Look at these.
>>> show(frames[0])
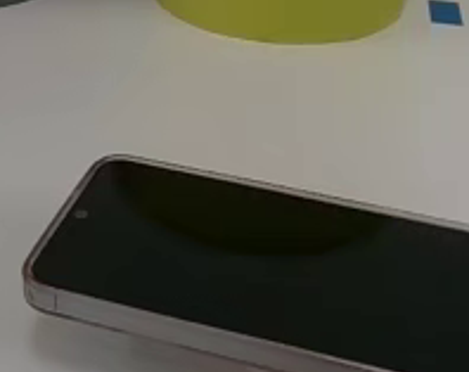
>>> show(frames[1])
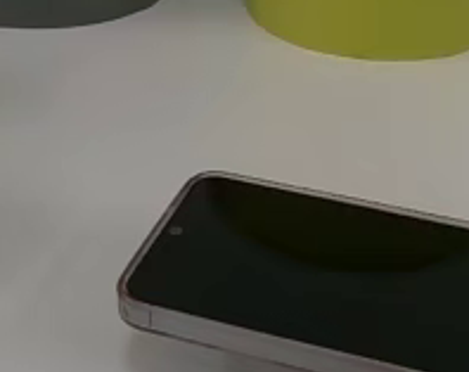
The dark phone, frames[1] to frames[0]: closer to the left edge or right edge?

left edge

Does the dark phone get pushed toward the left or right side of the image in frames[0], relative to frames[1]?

left

